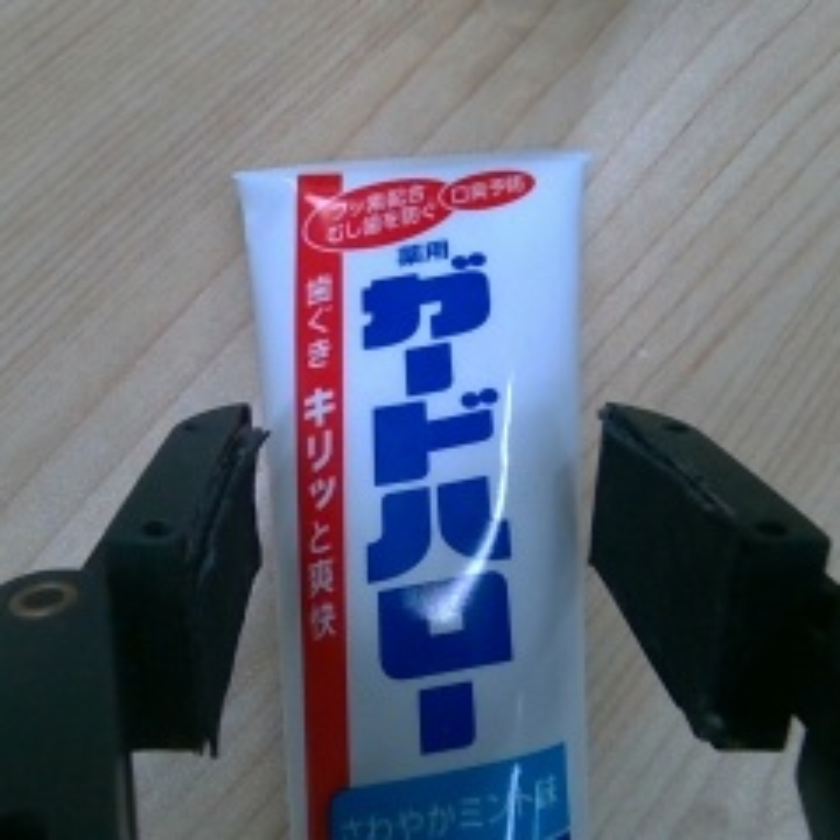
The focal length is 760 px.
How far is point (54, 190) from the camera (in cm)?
14.4
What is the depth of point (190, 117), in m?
0.145
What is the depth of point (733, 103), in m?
0.142
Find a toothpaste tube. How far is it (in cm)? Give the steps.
Location: (411, 509)
Opposite edges: (276, 496), (577, 495)
Size in pixels = sqrt((577 - 276)**2 + (496 - 495)**2) = 301 px
Real size ~ 4.3 cm
Depth = focal length * real size / size in pixels = 760 * 4.3 / 301 = 10.9 cm
